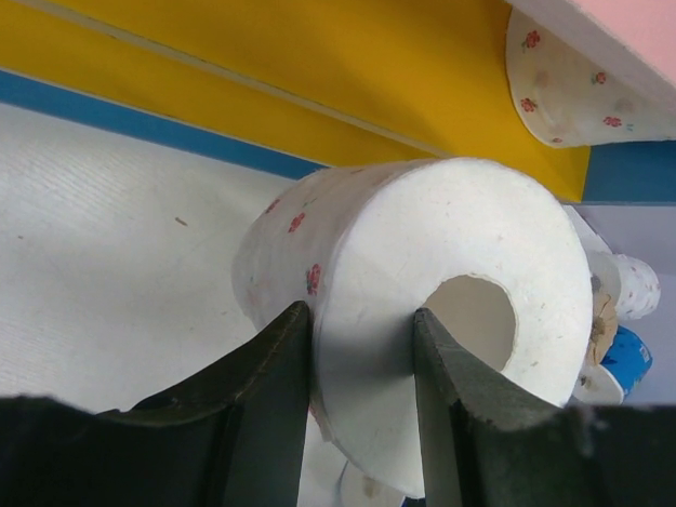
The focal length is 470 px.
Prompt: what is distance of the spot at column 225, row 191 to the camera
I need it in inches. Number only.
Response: 18.8

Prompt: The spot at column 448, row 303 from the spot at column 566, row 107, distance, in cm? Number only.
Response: 16.3

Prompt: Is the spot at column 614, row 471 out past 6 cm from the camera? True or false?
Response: false

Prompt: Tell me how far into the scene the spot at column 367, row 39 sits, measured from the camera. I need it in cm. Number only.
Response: 22.6

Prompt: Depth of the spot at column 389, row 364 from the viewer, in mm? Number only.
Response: 135

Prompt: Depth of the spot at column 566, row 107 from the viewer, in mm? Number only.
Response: 252

